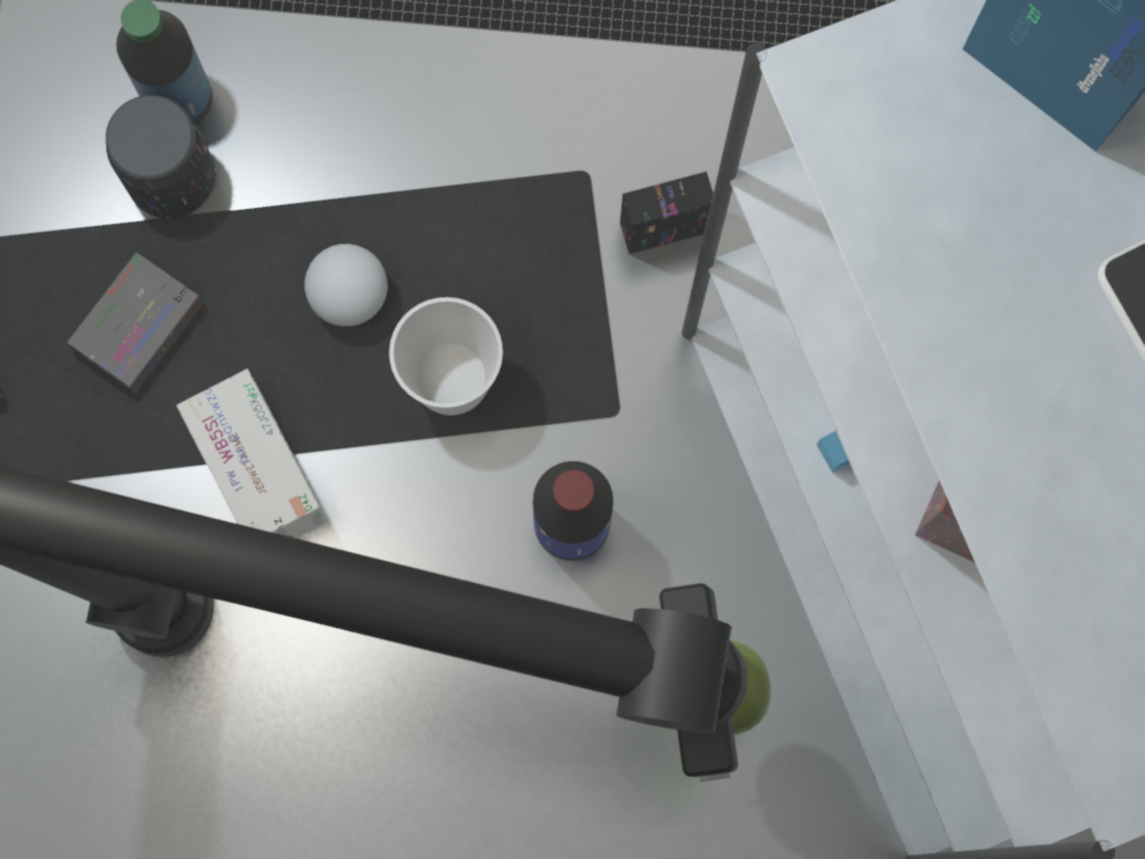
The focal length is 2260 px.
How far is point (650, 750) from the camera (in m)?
1.796
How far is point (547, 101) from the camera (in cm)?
190.2
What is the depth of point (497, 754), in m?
1.794
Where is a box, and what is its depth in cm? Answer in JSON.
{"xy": [251, 458], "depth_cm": 176.9}
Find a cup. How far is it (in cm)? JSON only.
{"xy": [446, 354], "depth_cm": 185.2}
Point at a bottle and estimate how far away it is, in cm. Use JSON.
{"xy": [162, 58], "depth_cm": 175.9}
